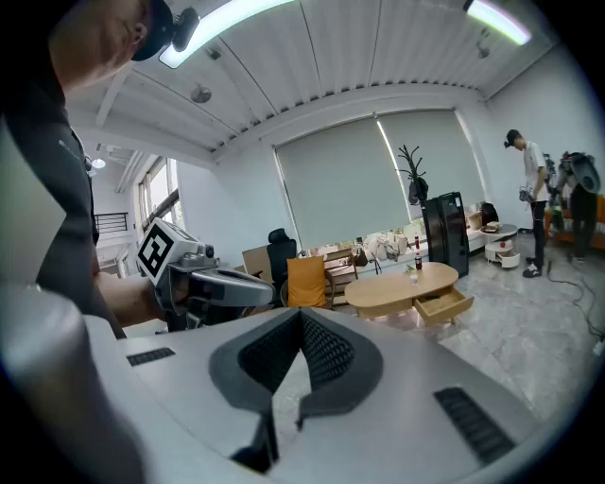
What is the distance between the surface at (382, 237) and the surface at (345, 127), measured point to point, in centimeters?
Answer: 183 centimeters
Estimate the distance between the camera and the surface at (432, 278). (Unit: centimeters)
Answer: 91 centimeters
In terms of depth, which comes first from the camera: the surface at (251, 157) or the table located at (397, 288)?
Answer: The table located at (397, 288)
